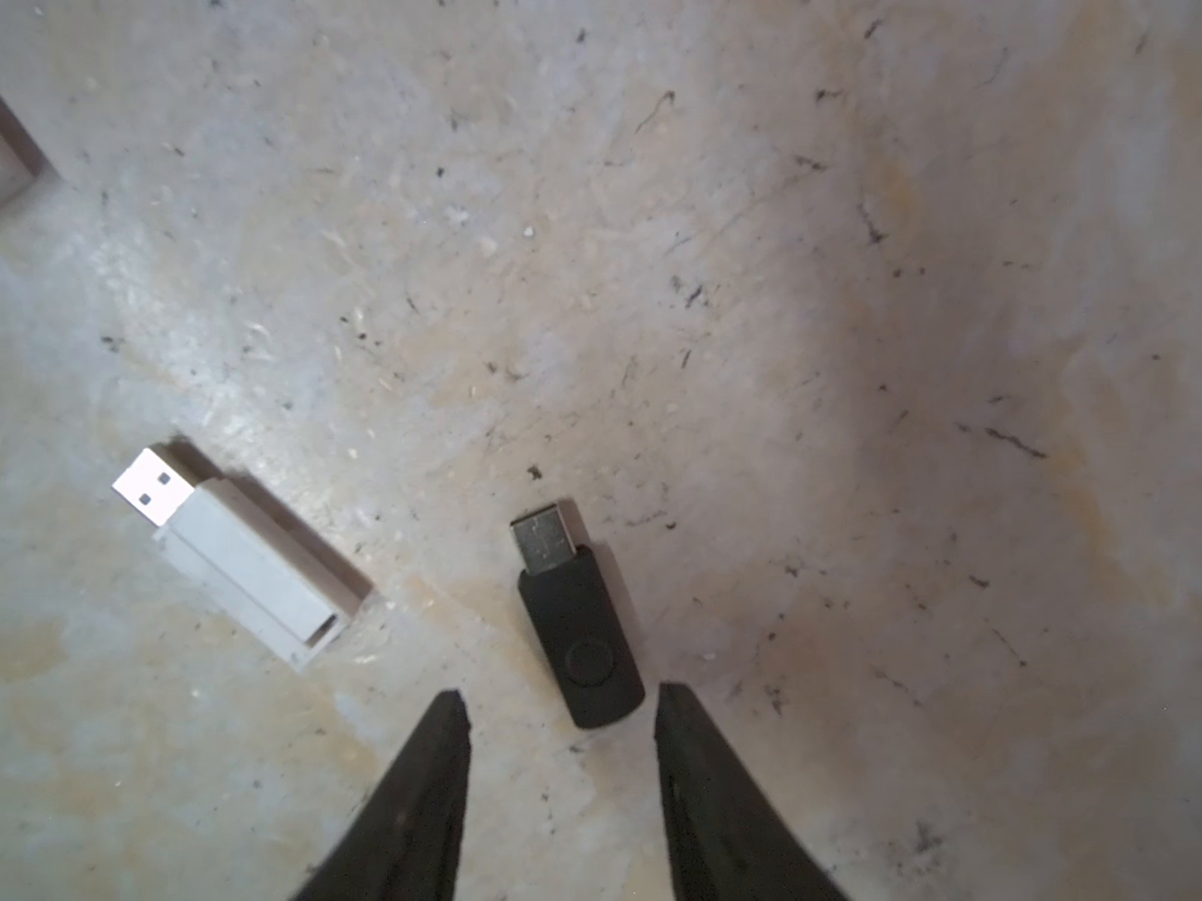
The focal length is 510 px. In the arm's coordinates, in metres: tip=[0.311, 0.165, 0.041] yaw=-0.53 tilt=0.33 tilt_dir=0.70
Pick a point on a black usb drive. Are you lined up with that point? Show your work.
Black usb drive: at (560, 583)
Going straight down, the gripper lands at: (548, 659)
Error right in the picture: about 0.002 m
Error up in the picture: about 0.018 m
Picture right, in the arm's axes = (cos(yaw), sin(yaw)) = (cos(-0.53), sin(-0.53)) = (0.863, -0.506)
Picture up, in the arm's axes = (-sin(yaw), cos(yaw)) = (0.506, 0.863)
Move = error right * picture right + error up * picture up = 0.002 * (0.863, -0.506) + 0.018 * (0.506, 0.863) = (0.011, 0.015) m
Target = tip + move = (0.311, 0.165) + (0.011, 0.015) = (0.322, 0.180) m
Distance to move = sqrt(0.011^2 + 0.015^2) = 0.019 m
Lined up (within 0.02 m)? 0.019 < 0.02, so yes
